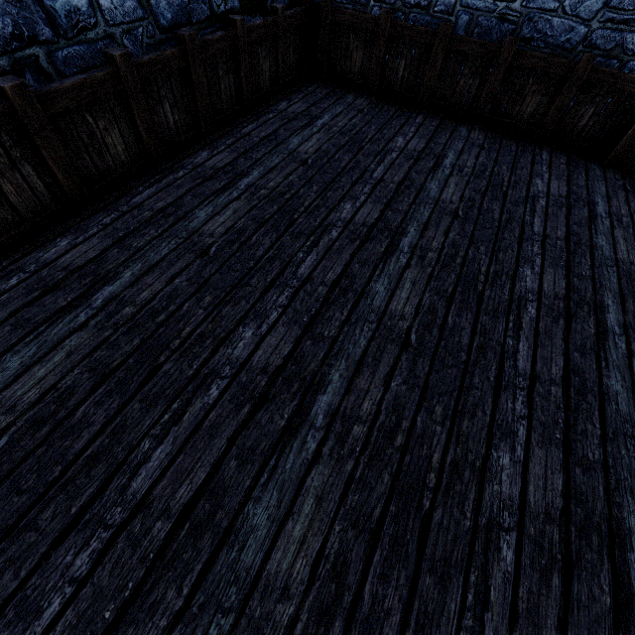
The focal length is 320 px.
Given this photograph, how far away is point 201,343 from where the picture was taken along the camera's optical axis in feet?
7.93

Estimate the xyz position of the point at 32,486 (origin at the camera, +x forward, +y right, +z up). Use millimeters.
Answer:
(1785, -1604, -951)

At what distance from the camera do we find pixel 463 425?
7.25 ft

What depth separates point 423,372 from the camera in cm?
243

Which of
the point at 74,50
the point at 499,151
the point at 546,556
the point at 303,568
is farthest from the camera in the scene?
the point at 499,151

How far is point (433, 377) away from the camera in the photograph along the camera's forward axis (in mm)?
2410

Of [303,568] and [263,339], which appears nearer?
[303,568]

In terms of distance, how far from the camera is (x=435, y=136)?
4910 mm

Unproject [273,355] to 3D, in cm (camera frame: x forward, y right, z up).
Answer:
(241, -33, -29)

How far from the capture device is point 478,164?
4492 millimetres

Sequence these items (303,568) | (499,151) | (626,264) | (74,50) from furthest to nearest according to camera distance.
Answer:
(499,151) → (626,264) → (74,50) → (303,568)

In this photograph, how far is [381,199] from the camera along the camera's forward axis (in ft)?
12.3

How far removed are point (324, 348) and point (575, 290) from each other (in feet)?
8.57

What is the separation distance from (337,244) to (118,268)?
6.65 feet

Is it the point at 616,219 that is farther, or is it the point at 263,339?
the point at 616,219

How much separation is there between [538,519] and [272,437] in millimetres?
1679

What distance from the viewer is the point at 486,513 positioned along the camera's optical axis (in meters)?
1.90

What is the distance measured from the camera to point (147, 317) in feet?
8.25

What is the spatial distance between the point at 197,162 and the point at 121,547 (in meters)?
3.87

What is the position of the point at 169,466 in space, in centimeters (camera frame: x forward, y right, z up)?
(192, -90, -90)

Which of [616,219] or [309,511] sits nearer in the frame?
[309,511]

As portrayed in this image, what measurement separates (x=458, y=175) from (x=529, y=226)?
1173 millimetres

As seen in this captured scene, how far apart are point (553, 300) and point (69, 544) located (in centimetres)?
401
